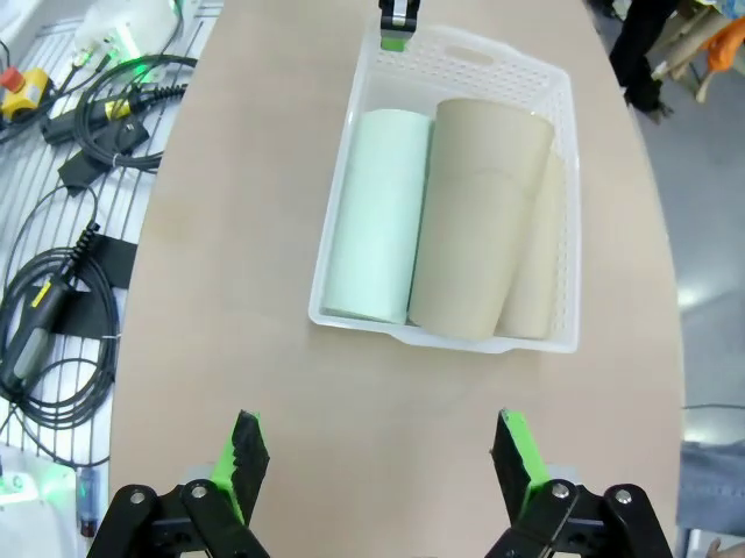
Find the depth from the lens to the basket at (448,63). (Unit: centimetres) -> About 37.0 centimetres
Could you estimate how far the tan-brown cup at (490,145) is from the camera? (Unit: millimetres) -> About 252 millimetres
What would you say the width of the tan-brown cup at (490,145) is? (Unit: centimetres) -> About 7.4 centimetres
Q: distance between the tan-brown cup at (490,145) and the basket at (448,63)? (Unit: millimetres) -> About 177 millimetres
